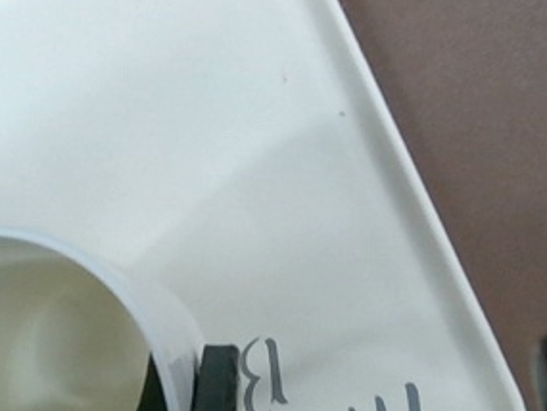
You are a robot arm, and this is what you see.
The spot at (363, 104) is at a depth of 23.1 cm.
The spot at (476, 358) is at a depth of 23.4 cm.
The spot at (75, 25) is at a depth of 24.0 cm.
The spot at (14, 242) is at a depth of 16.0 cm.
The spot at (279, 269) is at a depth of 24.0 cm.
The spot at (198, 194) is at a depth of 24.0 cm.
